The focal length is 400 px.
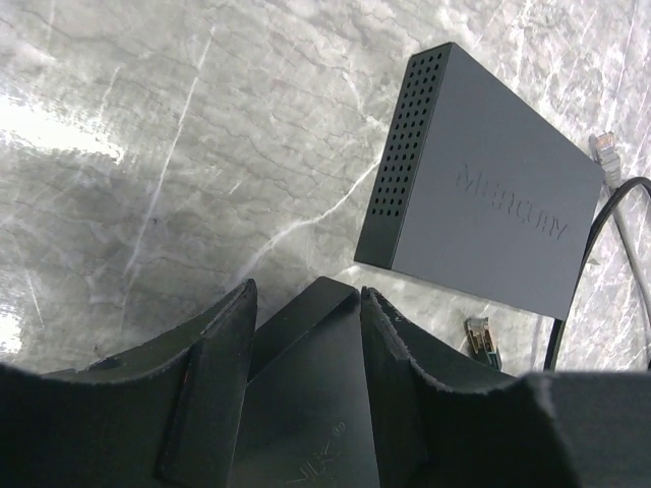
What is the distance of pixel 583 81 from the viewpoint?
10.70 inches

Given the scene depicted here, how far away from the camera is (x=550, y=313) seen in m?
0.237

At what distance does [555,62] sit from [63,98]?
0.272 m

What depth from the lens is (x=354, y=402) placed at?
0.168 metres

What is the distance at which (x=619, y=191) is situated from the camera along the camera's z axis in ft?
0.963

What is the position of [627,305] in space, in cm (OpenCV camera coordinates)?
(28.0, 5.4, 36.3)

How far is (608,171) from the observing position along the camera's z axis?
29.0 cm

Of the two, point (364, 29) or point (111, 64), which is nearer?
point (111, 64)

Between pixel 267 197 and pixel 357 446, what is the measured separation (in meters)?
0.114

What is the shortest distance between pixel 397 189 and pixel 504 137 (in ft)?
0.212

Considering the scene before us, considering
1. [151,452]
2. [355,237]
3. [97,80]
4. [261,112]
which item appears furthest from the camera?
[355,237]

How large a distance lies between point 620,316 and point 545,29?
267 mm

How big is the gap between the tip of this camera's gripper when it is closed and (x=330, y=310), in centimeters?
1.4

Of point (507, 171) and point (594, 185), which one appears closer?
point (507, 171)

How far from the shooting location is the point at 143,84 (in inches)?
5.00

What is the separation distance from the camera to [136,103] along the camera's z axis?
12.6 cm

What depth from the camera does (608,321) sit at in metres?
0.347

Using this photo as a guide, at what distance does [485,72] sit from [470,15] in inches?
1.93

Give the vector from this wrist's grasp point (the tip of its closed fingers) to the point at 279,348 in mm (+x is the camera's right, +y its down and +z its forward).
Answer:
(-11, 21, 0)

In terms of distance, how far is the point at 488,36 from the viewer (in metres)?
0.213

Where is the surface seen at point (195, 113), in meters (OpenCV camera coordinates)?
(-0.044, -0.046, 0.137)

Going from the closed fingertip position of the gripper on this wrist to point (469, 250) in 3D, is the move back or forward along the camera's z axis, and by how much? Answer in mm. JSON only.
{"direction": "forward", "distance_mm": 38}

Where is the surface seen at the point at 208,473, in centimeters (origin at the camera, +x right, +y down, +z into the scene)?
(-2.7, 5.2, 9.0)

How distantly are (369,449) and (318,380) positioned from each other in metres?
0.048

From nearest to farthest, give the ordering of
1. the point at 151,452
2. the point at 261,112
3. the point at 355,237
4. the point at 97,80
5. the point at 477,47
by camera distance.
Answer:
the point at 151,452 → the point at 97,80 → the point at 261,112 → the point at 355,237 → the point at 477,47

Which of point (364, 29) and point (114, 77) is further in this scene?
point (364, 29)

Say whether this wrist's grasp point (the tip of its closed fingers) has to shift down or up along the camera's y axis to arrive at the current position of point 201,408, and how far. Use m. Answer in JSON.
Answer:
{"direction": "down", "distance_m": 0.017}
